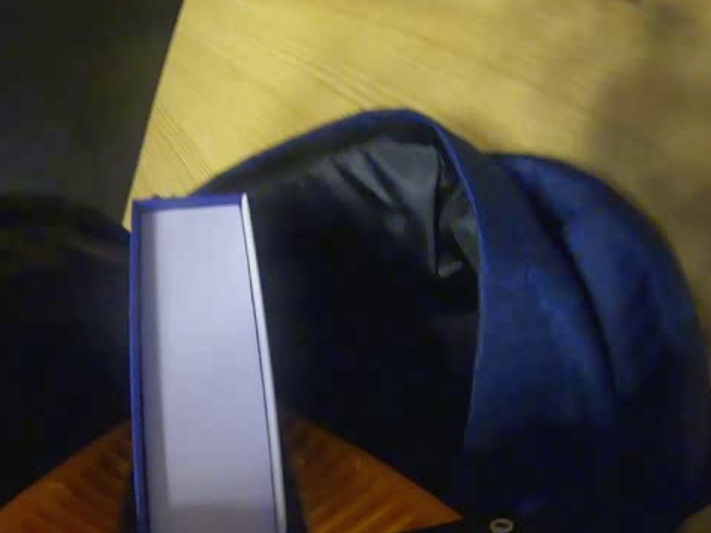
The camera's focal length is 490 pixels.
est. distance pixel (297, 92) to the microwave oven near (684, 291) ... No microwave oven in this image
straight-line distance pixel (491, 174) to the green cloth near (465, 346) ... Not found
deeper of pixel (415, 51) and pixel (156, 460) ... Pixel (415, 51)
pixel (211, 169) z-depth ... 35 cm
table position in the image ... (428, 50)
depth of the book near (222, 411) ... Not in view
